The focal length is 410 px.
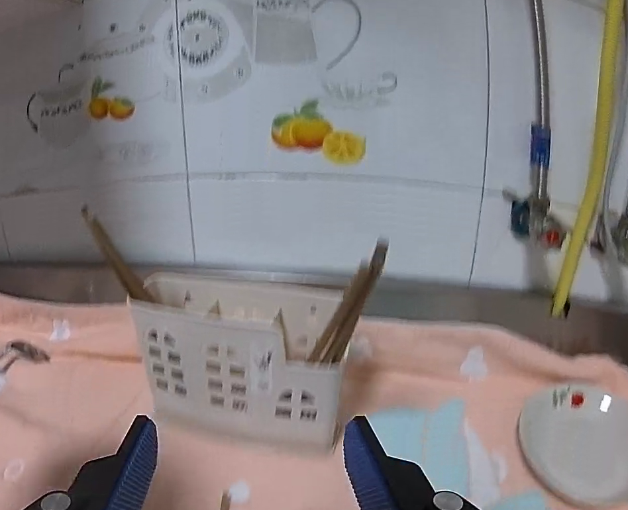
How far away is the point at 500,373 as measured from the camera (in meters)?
0.442

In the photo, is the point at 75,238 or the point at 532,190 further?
the point at 75,238

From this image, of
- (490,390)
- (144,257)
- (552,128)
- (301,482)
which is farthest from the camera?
(144,257)

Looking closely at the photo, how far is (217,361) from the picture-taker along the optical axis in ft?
1.063

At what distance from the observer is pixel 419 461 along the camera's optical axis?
34.6 cm

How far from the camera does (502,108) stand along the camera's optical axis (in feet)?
1.262

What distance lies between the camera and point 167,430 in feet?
1.195

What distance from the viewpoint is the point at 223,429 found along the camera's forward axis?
353 mm

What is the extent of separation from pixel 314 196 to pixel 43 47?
0.402 metres

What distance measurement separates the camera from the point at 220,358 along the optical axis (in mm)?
322

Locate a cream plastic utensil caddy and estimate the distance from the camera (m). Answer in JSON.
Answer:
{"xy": [242, 375], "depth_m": 0.324}

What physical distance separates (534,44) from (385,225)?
0.909ft

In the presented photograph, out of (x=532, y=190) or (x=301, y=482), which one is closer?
(x=301, y=482)

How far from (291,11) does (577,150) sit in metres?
0.337

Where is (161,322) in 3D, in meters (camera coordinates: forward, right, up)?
(0.324, -0.128, -0.055)

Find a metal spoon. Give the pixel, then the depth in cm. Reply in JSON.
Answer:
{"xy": [10, 359], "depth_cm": 42.2}

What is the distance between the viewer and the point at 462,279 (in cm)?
45.6

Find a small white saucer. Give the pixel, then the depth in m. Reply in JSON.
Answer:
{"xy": [587, 455], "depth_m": 0.327}

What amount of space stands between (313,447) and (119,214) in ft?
1.181

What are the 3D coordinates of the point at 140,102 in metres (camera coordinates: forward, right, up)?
(0.420, -0.190, 0.184)

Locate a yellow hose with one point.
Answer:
(604, 104)
